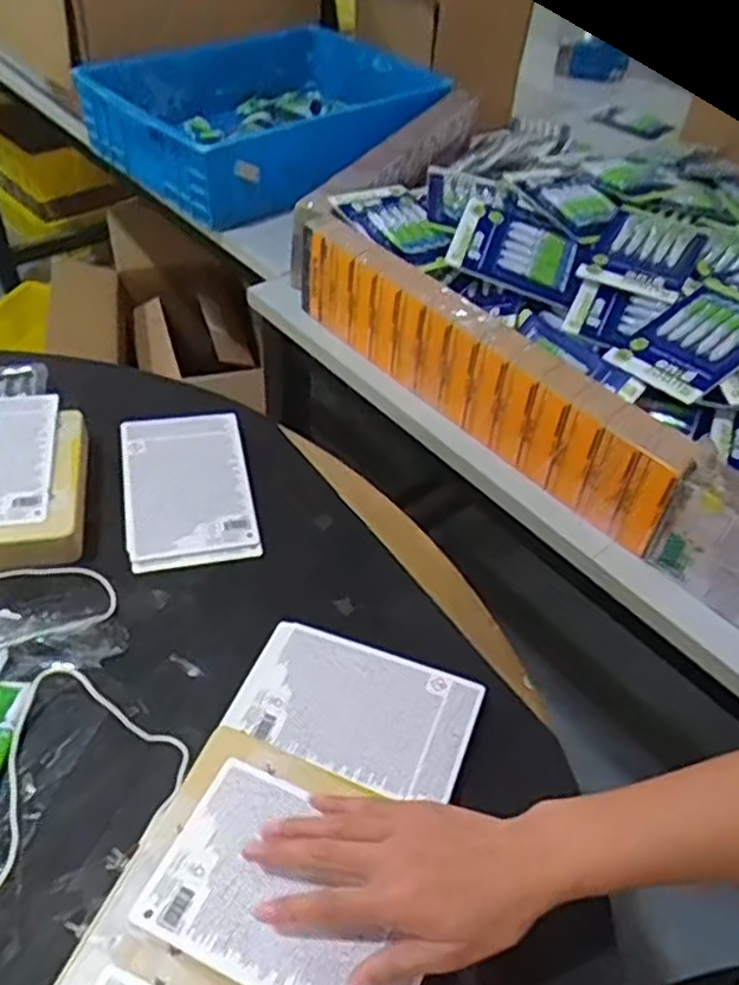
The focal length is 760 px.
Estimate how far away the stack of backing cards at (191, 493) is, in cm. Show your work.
Opposite edges: (176, 417), (197, 566)
Physical size ≈ 14.6 cm
Size in the image = √((197 − 176)² + (566 − 417)²) = 150 px
Distance from the camera = focal length × physical size / size in the image = 760 × 14.6 / 150 = 74.0 cm
